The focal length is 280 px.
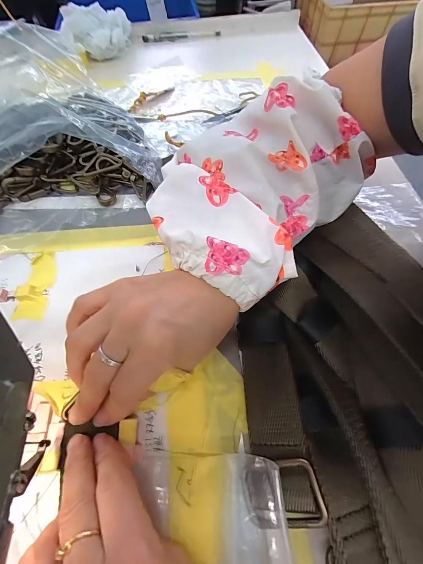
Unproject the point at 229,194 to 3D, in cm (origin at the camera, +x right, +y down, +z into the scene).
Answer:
(1.3, -6.3, 19.3)

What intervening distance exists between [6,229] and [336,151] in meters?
0.311

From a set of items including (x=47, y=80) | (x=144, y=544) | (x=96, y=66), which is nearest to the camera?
(x=144, y=544)

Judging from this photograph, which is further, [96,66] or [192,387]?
[96,66]

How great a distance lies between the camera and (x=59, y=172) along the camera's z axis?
29.8cm

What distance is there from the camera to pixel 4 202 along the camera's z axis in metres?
0.282

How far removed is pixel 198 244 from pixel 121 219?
13.3 cm

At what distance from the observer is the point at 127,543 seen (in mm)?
117

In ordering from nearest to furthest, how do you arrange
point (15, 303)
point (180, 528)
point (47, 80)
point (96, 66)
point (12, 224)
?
1. point (180, 528)
2. point (15, 303)
3. point (12, 224)
4. point (47, 80)
5. point (96, 66)

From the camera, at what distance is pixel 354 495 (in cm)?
15.4

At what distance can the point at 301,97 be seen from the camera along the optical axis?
20.9 centimetres

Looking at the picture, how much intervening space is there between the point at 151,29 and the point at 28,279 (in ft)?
1.778

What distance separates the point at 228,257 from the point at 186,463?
0.129 metres

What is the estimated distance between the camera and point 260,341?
0.191 meters

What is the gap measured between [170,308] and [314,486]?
0.390 ft

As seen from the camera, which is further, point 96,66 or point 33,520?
point 96,66

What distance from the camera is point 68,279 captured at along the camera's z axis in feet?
0.794

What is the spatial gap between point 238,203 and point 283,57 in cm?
53.3

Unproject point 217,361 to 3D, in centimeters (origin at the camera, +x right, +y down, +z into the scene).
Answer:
(0.4, 5.7, 20.2)

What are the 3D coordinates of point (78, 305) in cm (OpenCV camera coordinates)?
(-8.6, 1.5, 17.7)

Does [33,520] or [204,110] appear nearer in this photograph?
[33,520]

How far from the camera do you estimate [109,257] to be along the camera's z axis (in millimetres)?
253

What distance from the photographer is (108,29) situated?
1.443 ft
